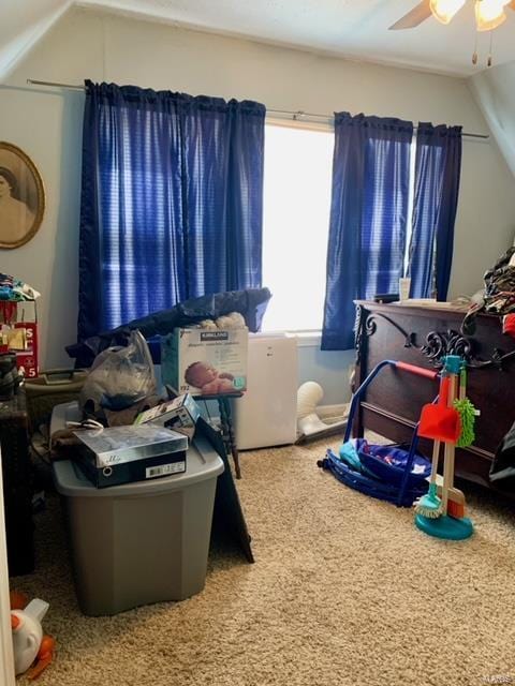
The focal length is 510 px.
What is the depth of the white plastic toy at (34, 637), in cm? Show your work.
Edge pixels: (31, 600), (37, 677)
Actual size across the view ~ 20.7 cm
Size in the image = sqrt((37 - 31)**2 + (677 - 600)**2) = 77 px
Distance from the camera = focal length * actual size / size in the image = 510 * 20.7 / 77 = 137.1 cm
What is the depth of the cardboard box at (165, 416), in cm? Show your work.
Edge pixels: (137, 417), (194, 433)
Actual size across the view ~ 21.2 cm
Size in the image = sqrt((194 - 137)**2 + (433 - 417)**2) = 59 px
Distance from the camera = focal length * actual size / size in the image = 510 * 21.2 / 59 = 183.3 cm
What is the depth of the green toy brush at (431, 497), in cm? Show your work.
Edge pixels: (435, 440), (435, 518)
Actual size across the view ~ 32.2 cm
Size in the image = 518 - 440 = 78 px
Distance from the camera = focal length * actual size / size in the image = 510 * 32.2 / 78 = 210.5 cm
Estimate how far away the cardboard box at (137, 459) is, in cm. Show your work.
Edge pixels: (73, 459), (188, 447)
Actual size across the view ~ 35.0 cm
Size in the image = sqrt((188 - 73)**2 + (459 - 447)**2) = 116 px
Distance from the camera = focal length * actual size / size in the image = 510 * 35.0 / 116 = 153.9 cm
